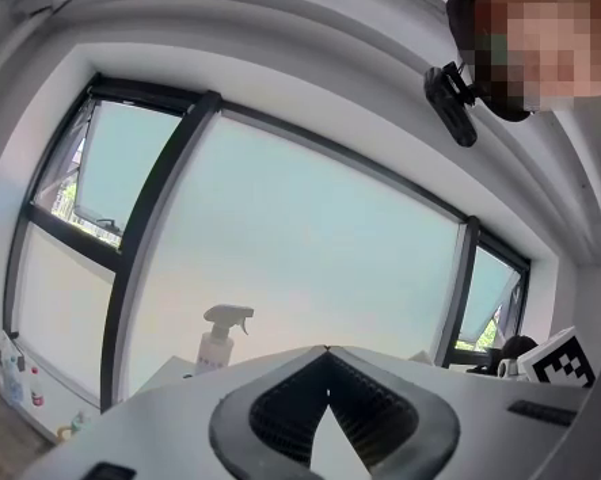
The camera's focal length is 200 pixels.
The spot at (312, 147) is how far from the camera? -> 38.3 inches
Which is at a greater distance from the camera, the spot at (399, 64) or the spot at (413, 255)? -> the spot at (413, 255)
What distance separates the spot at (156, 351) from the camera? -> 31.6 inches
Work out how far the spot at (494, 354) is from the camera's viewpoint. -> 28.6 inches
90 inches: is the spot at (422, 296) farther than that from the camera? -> no
